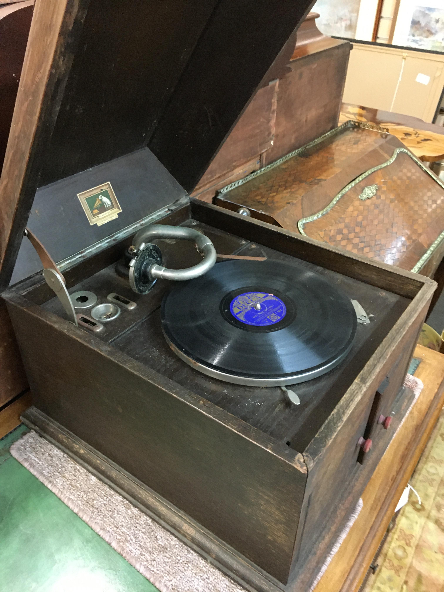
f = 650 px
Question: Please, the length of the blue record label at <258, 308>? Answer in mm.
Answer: 76 mm

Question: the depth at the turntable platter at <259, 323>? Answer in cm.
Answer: 85.0 cm

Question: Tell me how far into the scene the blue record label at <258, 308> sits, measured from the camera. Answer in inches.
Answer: 34.5 in

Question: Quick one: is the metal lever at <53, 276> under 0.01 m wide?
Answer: No

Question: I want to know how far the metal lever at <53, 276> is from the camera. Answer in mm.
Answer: 804 mm

